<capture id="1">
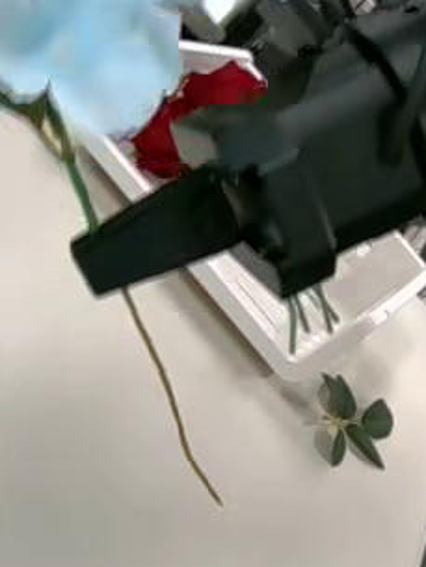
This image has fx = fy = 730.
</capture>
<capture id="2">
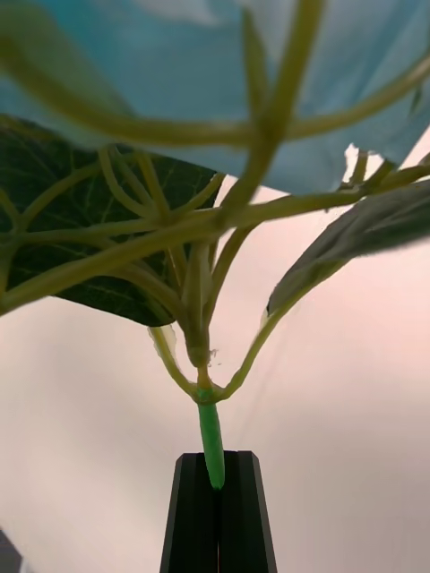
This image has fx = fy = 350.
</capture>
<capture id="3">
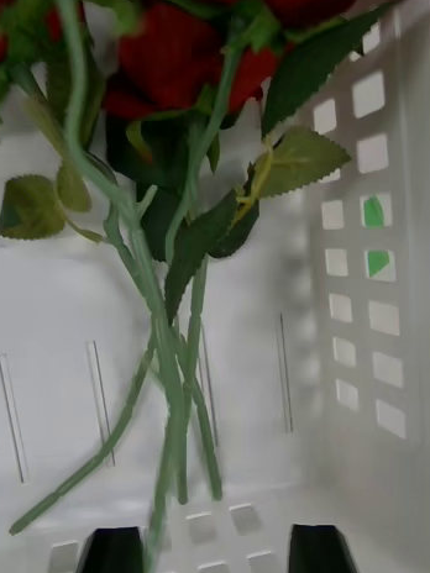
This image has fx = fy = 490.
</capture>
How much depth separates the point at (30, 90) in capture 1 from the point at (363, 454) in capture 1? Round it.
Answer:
52 centimetres
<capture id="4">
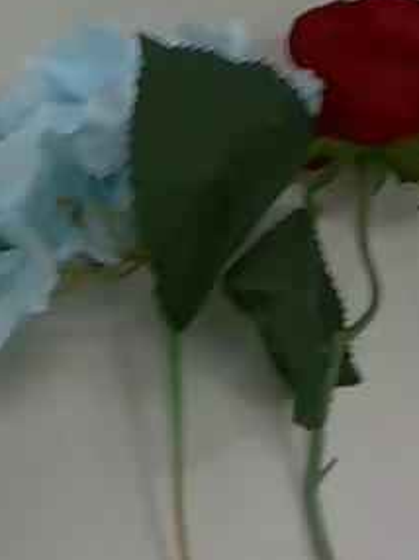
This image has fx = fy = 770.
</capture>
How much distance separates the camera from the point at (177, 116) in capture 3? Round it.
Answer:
21 centimetres
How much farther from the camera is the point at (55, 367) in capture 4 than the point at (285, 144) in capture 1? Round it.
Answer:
7 centimetres
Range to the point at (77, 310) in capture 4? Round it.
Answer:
31 centimetres
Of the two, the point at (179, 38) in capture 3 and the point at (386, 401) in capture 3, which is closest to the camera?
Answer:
the point at (179, 38) in capture 3
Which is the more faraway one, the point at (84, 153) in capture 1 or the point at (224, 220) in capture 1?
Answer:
the point at (84, 153) in capture 1
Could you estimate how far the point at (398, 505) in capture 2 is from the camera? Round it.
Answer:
25 centimetres
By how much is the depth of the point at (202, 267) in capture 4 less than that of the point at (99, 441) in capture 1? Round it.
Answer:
28 centimetres
